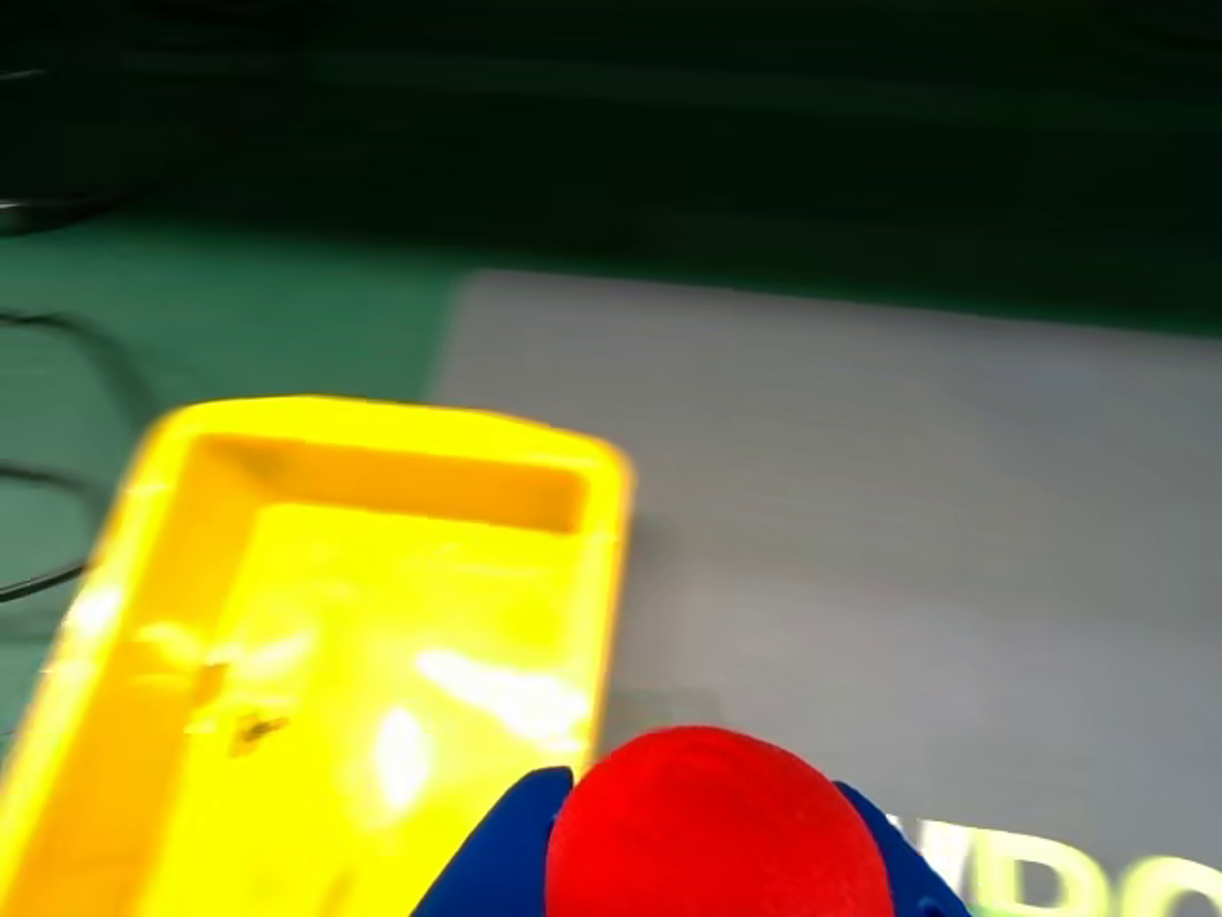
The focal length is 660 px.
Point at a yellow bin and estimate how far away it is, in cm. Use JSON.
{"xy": [340, 616], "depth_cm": 21.3}
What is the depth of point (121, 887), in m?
0.175
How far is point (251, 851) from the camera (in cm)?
19.0
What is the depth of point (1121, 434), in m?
0.226
